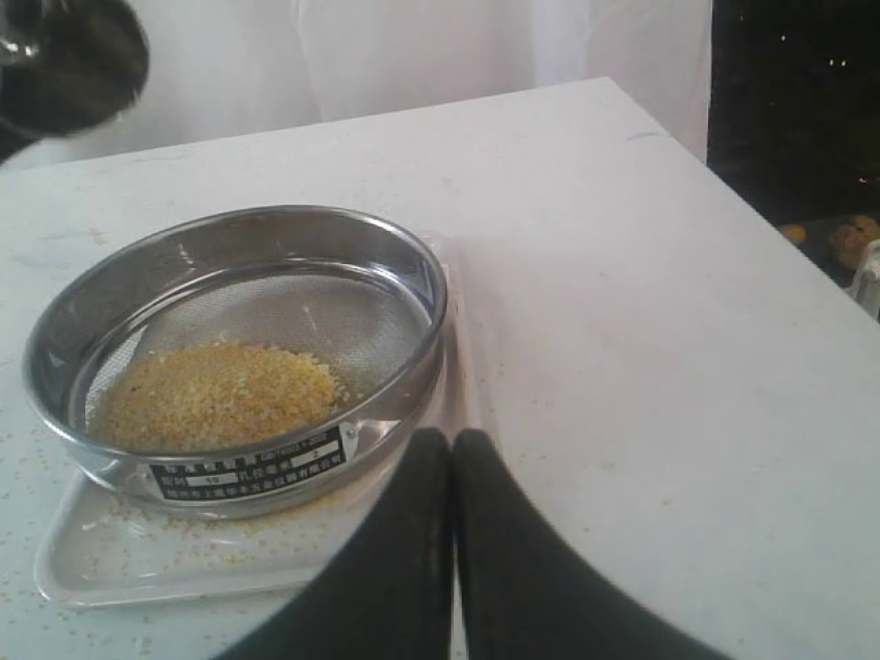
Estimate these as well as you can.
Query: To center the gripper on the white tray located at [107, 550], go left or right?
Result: Left
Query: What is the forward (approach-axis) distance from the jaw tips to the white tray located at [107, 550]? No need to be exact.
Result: Around 15 cm
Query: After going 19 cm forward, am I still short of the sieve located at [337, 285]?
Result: Yes
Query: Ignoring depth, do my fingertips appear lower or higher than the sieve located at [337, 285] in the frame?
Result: Lower
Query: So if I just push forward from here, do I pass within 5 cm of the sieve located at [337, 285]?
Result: No
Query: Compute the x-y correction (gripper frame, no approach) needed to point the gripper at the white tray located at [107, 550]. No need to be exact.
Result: Left: 15 cm and down: 14 cm
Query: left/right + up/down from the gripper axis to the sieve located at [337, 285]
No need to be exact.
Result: Left: 6 cm and down: 7 cm
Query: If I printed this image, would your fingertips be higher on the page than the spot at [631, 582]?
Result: Yes
